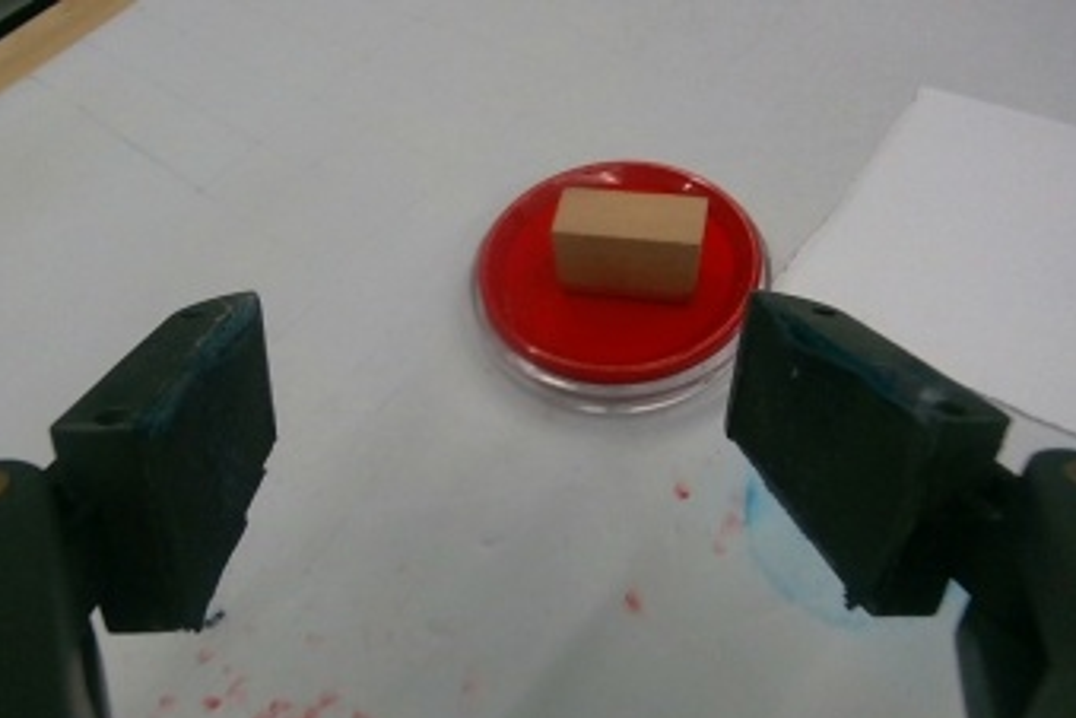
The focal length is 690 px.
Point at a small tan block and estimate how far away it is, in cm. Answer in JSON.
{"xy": [626, 239], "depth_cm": 16.6}
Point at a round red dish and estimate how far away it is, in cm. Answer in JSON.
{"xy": [611, 341], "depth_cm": 17.5}
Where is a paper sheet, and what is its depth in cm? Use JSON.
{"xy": [985, 271], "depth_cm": 18.1}
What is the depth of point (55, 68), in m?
0.331
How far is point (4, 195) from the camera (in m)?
0.283
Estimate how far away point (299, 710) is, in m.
0.155
